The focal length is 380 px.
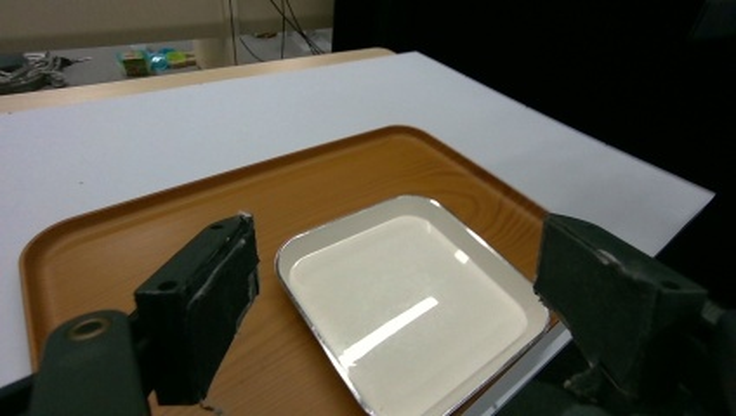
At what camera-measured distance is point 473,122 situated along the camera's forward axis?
1.663ft

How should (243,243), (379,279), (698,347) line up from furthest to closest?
(379,279) → (243,243) → (698,347)

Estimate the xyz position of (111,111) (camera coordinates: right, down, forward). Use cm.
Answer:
(-29.1, -11.0, 42.5)

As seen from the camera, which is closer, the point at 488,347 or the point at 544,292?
the point at 544,292

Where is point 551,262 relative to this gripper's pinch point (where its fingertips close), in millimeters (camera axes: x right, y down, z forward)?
(35, 6, -22)

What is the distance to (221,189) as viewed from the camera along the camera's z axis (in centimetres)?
33.8

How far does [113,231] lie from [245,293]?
258mm

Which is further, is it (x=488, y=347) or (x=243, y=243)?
(x=488, y=347)

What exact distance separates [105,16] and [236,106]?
4.370 feet

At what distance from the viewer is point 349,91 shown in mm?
545

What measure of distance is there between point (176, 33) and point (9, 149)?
1435mm

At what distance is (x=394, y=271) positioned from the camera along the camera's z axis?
0.288 meters

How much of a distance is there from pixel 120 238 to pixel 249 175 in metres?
0.117

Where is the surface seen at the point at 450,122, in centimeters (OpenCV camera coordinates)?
(10.9, -11.5, 50.0)

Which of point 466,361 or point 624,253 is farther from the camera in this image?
point 466,361

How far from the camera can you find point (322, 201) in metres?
0.341

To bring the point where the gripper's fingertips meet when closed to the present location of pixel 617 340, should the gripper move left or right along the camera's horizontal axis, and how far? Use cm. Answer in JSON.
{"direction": "right", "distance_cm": 3.8}

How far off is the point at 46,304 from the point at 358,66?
52.2 cm

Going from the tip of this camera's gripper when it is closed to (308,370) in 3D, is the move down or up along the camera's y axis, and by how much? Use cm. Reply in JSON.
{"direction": "down", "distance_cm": 8.9}

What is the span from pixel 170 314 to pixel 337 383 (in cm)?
17.7

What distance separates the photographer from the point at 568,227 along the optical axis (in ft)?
0.283

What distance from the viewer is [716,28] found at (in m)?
0.244

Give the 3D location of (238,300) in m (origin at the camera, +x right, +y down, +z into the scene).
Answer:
(-0.029, 0.021, 0.085)

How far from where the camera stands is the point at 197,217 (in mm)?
308

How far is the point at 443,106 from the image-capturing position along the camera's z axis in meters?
0.536

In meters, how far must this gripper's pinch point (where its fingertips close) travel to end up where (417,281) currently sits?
0.178

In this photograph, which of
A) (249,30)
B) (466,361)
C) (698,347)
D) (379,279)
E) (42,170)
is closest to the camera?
(698,347)
